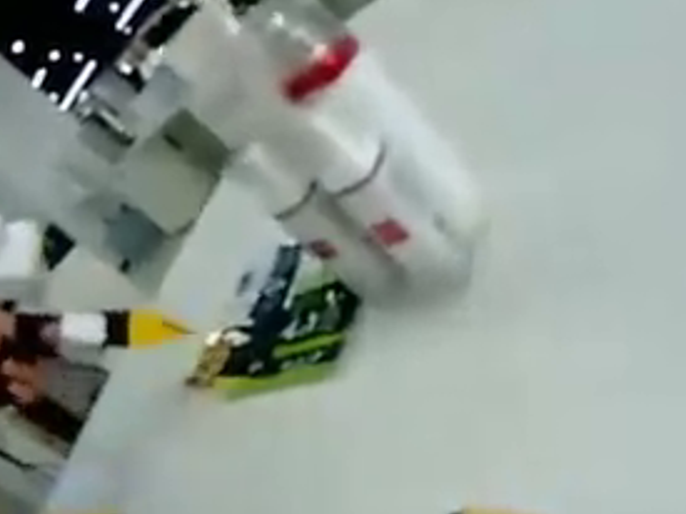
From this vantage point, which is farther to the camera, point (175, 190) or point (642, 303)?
point (175, 190)

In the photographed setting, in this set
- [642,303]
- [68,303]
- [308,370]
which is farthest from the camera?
[68,303]

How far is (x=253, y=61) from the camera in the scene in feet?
0.80

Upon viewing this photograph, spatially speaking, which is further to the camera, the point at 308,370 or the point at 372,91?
the point at 308,370

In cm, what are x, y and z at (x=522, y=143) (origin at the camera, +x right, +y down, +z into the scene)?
(11.2, -7.0, 30.5)

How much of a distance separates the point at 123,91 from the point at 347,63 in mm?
5235

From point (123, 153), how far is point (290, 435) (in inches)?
154.66

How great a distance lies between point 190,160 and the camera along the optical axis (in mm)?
3764

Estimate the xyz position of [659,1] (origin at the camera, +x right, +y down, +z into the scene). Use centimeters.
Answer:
(22.8, -18.2, 28.7)

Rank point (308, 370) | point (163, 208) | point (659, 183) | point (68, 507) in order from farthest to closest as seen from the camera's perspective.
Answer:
1. point (163, 208)
2. point (68, 507)
3. point (308, 370)
4. point (659, 183)

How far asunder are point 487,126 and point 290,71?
16.7cm

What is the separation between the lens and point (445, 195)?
0.837ft

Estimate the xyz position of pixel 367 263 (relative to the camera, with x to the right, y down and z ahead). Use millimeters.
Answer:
(13, 3, 281)

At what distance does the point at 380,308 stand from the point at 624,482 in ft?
0.59

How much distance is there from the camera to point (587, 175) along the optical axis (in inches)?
9.72

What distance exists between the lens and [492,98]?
36.8 centimetres

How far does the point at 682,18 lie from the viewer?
0.851 ft

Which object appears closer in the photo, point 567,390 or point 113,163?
point 567,390

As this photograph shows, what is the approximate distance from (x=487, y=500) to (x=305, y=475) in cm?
10.6

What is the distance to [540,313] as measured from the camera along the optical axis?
0.22 metres

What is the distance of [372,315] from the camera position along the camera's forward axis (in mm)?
300

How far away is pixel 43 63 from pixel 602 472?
5.43m

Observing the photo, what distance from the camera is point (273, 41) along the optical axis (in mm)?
232
